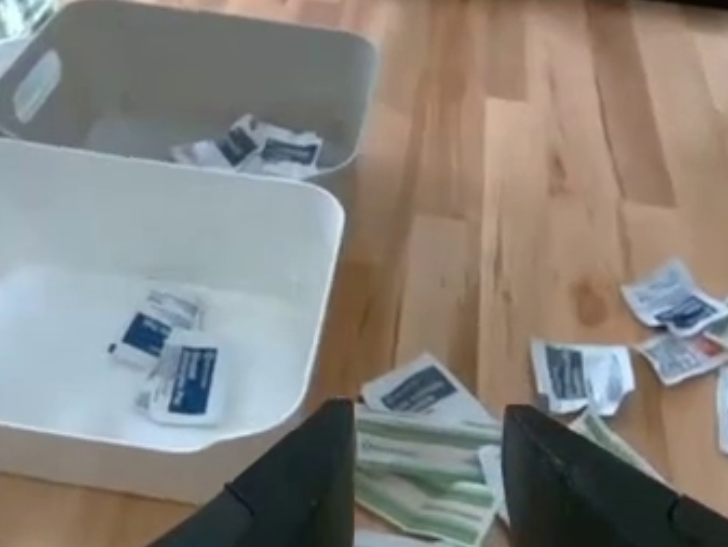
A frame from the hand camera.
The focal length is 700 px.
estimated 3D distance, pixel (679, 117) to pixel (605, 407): 294 mm
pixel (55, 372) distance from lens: 341 mm
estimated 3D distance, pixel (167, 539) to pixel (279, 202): 282 mm
